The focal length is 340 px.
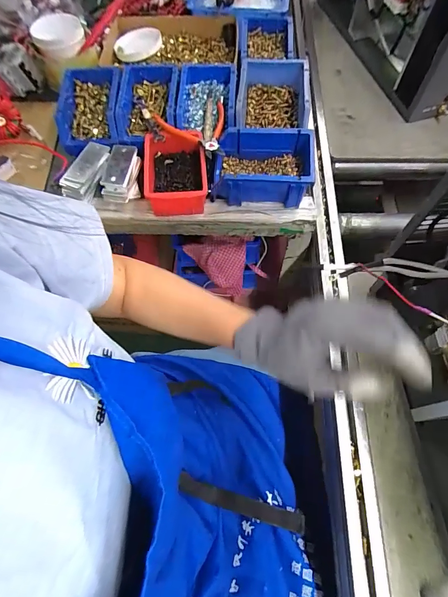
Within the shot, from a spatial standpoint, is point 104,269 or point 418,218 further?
point 418,218

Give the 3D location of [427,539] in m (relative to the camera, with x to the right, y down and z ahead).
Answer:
(0.239, 0.283, 0.391)

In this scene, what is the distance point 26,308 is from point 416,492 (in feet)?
1.59

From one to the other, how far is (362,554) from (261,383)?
0.936 feet

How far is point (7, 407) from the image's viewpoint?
0.579 ft

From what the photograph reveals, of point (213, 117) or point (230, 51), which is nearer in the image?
point (213, 117)

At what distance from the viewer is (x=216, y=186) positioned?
56.5 centimetres

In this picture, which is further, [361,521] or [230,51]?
[230,51]

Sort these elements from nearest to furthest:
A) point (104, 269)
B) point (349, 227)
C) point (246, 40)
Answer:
point (104, 269) < point (349, 227) < point (246, 40)

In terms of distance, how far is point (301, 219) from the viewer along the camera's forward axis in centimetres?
56.0

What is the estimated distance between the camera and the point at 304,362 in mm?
273

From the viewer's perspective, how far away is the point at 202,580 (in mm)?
425

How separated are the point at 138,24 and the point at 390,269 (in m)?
0.73

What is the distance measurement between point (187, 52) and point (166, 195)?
41.8 cm

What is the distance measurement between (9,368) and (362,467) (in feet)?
1.39

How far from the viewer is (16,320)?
0.21 m

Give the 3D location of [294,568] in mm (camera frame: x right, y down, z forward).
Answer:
(98, 374, 460)

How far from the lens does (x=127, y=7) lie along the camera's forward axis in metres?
0.84

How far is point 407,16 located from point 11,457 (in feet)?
3.02

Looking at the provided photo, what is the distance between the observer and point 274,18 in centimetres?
68.7

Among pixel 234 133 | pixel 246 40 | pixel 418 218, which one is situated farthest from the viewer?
pixel 246 40

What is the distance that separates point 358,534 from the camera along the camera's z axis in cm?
40.5

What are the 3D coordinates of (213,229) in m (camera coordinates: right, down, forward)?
(-0.018, -0.118, 0.579)
